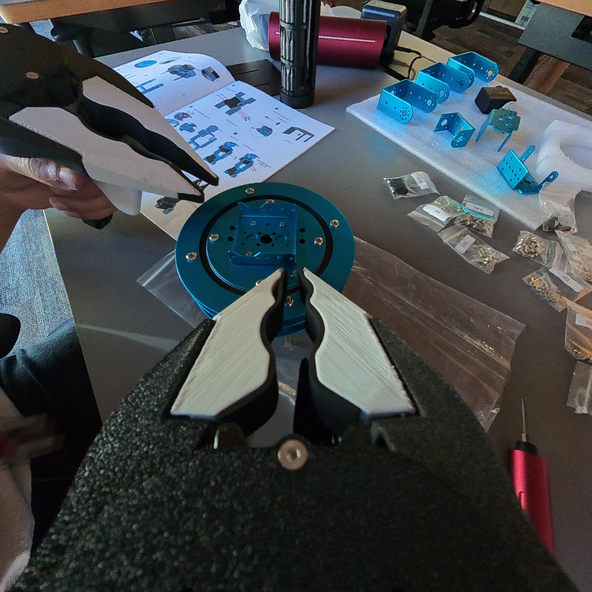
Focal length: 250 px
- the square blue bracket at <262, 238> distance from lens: 17 centimetres
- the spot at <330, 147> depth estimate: 35 centimetres
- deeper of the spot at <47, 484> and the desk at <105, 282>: the spot at <47, 484>
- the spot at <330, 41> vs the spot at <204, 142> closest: the spot at <204, 142>
